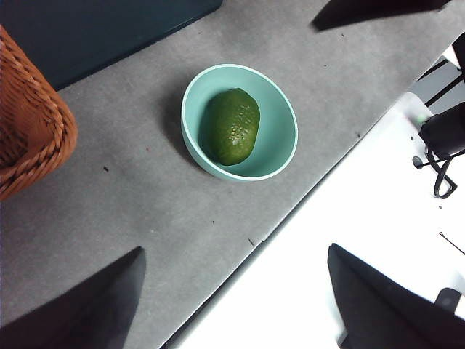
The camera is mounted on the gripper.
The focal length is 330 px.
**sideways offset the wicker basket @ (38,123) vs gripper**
15.2 centimeters to the left, roughly.

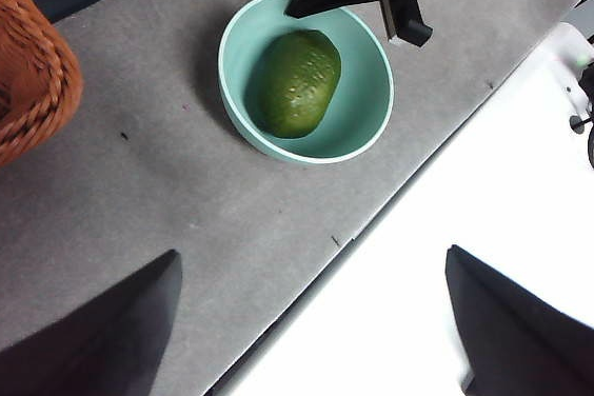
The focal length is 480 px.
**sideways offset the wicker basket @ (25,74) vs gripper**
15.2 centimeters to the left, roughly.

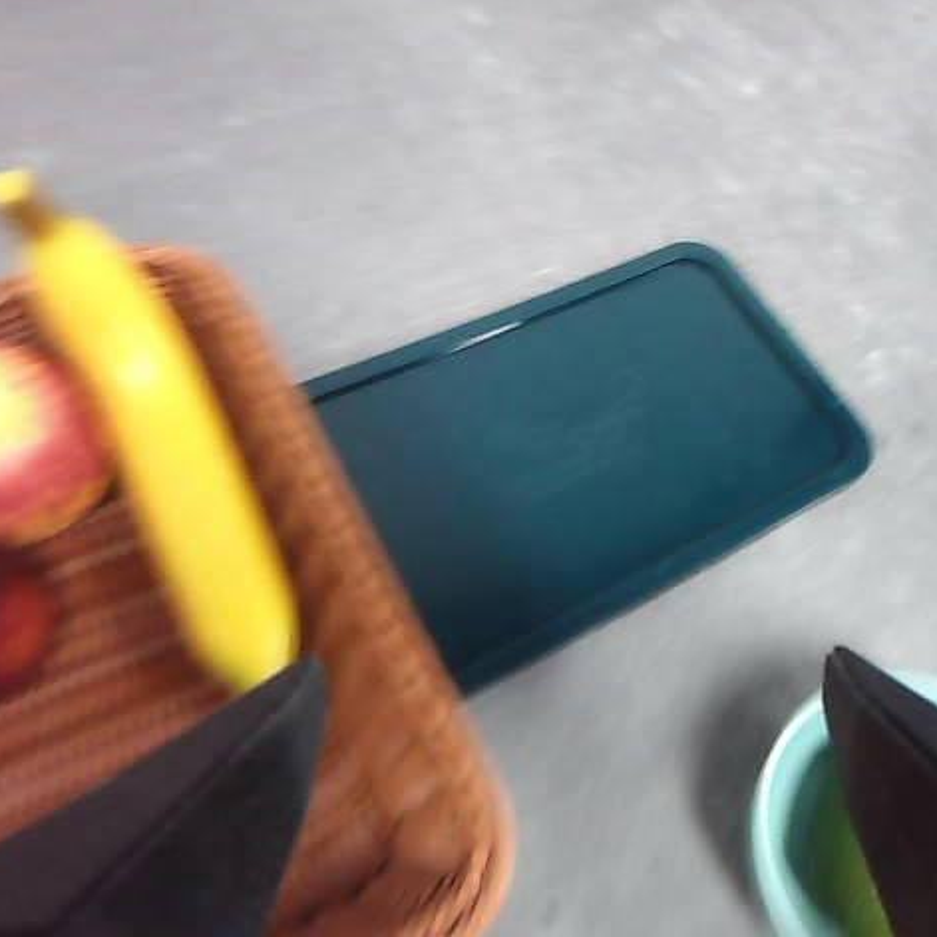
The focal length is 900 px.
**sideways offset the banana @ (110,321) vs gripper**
17.0 centimeters to the left, roughly.

